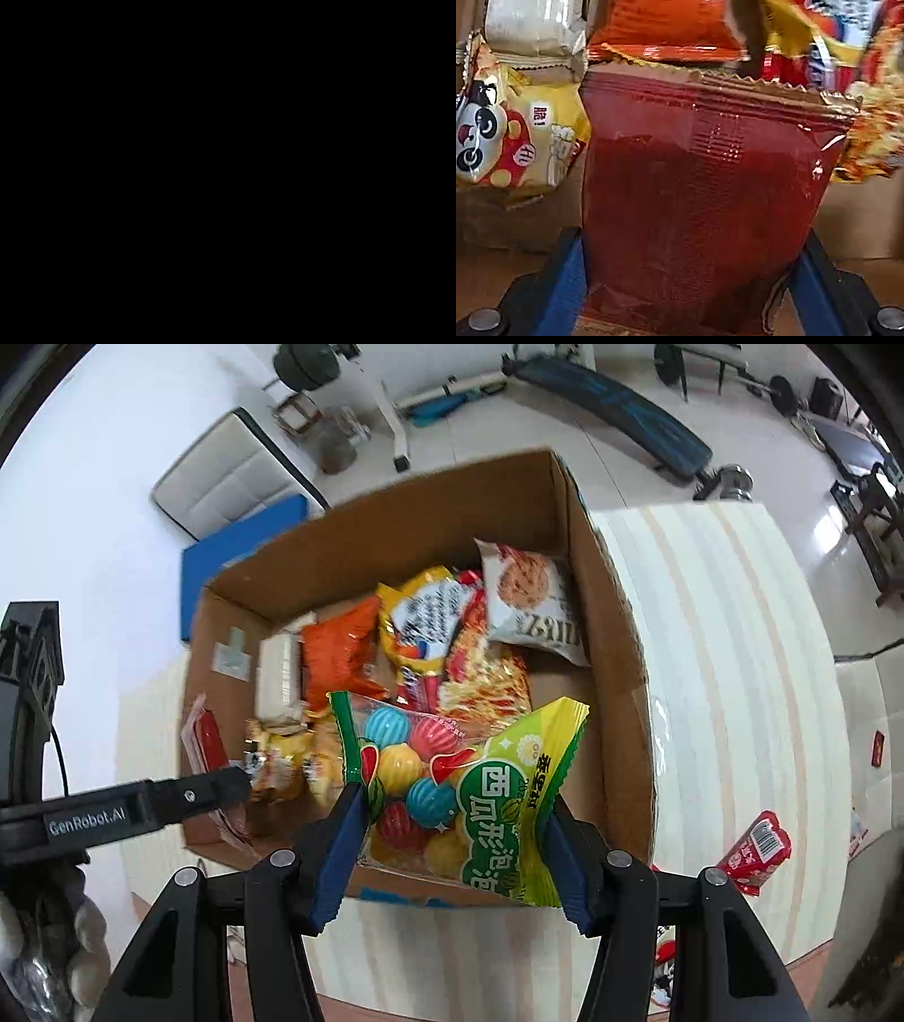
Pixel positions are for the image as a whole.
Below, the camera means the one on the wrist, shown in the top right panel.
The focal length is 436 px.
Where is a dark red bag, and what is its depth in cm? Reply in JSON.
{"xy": [703, 204], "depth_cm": 9.9}
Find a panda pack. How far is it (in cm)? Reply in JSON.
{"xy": [512, 134], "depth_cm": 18.8}
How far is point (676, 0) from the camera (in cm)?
20.4
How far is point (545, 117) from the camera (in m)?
0.197
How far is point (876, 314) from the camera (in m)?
0.077
